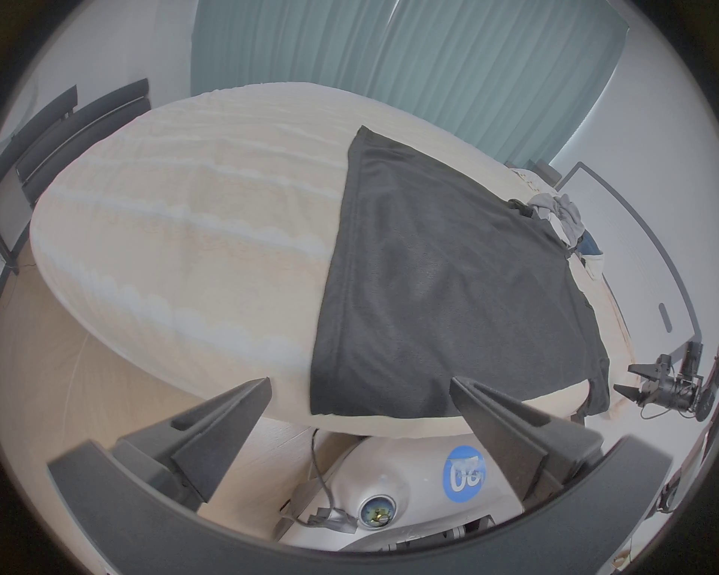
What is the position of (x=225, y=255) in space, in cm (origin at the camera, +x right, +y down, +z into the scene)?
(-9.0, -2.2, 11.6)

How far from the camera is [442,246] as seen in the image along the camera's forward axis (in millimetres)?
182

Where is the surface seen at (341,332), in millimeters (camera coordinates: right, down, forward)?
(-10, 26, 114)

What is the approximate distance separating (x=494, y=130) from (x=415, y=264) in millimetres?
1884

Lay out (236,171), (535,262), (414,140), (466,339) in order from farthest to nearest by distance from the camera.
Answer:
(414,140), (535,262), (236,171), (466,339)

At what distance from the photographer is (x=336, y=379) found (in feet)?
0.342

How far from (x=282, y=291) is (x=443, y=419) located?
0.144 meters

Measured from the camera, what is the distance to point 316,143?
245 mm

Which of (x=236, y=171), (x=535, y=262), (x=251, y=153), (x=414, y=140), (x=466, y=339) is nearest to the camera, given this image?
(x=466, y=339)

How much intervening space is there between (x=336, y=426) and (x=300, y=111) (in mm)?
550

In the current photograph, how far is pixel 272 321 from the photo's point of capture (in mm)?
106

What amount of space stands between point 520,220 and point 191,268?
0.479 metres

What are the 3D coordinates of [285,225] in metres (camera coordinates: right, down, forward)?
(-0.057, -0.050, 0.145)

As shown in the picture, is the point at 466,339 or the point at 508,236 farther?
the point at 508,236

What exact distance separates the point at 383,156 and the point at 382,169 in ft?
0.167

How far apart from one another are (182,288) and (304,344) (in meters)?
0.086

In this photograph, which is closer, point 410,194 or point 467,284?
point 467,284

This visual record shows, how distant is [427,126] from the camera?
2.364ft

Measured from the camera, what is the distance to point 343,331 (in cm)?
11.5

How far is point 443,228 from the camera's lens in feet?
0.655

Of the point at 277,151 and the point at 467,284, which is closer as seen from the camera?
the point at 467,284

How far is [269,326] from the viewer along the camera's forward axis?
0.343ft

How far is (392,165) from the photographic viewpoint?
252 millimetres
